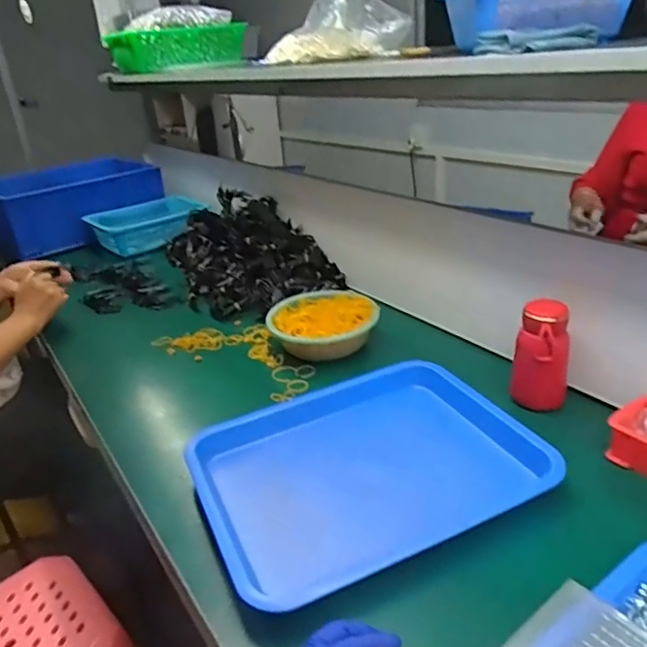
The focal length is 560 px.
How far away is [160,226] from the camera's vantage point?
174.6 centimetres

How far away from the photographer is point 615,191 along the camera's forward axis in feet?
4.465

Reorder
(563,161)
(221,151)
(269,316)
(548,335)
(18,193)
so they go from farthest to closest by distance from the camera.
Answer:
(563,161)
(221,151)
(18,193)
(269,316)
(548,335)

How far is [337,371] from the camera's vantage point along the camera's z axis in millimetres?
893

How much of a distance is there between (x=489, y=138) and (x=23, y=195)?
2.073m

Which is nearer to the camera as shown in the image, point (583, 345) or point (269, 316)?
point (583, 345)

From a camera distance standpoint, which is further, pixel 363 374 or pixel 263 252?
pixel 263 252

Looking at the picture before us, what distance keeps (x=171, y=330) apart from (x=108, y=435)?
27.7 cm

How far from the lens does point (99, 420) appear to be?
123.7cm

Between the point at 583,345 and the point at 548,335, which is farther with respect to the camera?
the point at 583,345

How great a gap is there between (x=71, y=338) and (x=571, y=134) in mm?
2351

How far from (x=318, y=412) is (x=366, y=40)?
2.349 feet

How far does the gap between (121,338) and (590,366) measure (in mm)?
936

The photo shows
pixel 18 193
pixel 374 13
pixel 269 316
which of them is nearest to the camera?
pixel 269 316

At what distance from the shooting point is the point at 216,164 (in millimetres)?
1990

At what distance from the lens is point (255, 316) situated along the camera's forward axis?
1116 mm

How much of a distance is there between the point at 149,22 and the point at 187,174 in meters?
0.616

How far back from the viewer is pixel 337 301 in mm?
1014

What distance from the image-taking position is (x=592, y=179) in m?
1.399

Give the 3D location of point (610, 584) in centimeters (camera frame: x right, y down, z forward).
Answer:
(25.1, 22.8, 49.0)

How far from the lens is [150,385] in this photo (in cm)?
128.1

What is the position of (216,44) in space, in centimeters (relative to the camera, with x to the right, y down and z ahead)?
(-29.3, -76.3, 153.3)

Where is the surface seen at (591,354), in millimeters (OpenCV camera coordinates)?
(376, 43, 788)
